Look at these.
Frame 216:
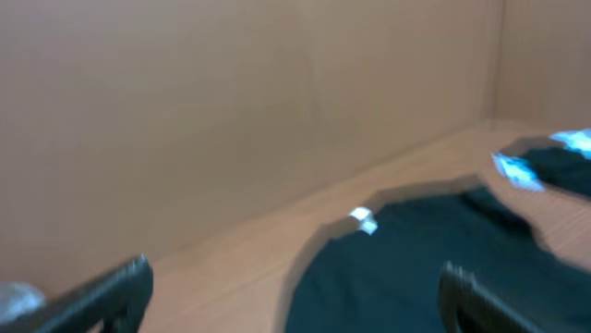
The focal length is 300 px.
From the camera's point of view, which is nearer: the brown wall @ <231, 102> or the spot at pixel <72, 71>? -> Pretty sure it's the spot at pixel <72, 71>.
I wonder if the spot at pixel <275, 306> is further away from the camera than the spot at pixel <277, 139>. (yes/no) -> no
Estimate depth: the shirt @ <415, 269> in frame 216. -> About 498 mm from the camera.
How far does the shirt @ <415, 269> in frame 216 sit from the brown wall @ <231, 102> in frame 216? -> Straight line: 429 mm.
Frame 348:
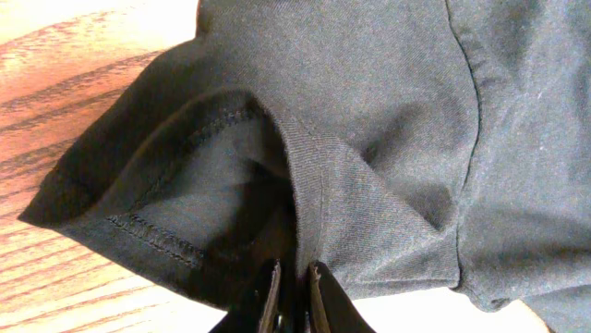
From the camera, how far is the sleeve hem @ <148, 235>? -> About 109 mm.
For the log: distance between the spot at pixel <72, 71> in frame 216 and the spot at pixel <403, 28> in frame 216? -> Around 639 mm.
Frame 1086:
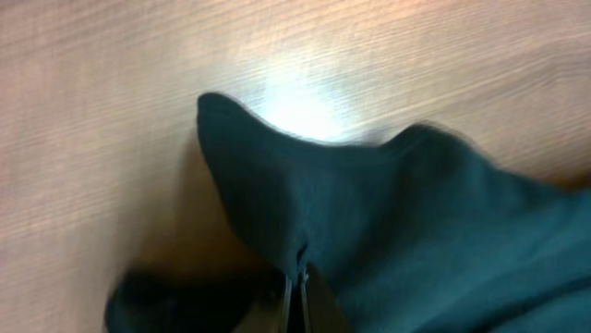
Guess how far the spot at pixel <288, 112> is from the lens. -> It's roughly 232 mm from the lens.
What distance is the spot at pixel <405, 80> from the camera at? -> 250 mm.
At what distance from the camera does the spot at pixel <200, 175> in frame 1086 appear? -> Depth: 219 mm.
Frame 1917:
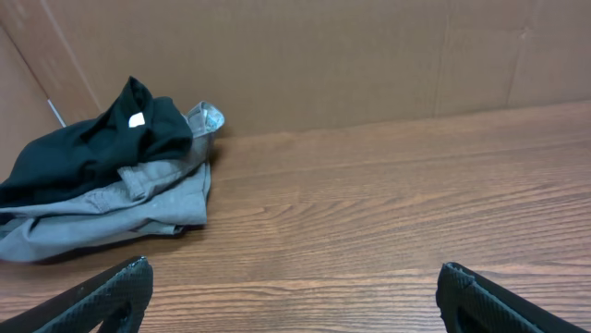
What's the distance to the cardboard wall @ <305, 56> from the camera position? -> 544 mm from the camera.
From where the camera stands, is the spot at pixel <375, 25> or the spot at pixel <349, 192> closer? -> The nearer one is the spot at pixel <349, 192>.
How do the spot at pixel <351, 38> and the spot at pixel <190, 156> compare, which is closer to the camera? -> the spot at pixel <190, 156>
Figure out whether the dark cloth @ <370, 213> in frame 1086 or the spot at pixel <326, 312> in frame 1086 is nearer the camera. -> Looks like the spot at pixel <326, 312> in frame 1086.
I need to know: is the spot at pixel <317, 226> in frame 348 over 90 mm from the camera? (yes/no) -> yes
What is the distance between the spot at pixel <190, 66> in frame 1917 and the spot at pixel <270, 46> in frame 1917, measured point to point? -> It comes to 154 mm.
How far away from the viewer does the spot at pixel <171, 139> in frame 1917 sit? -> It's about 398 mm away.
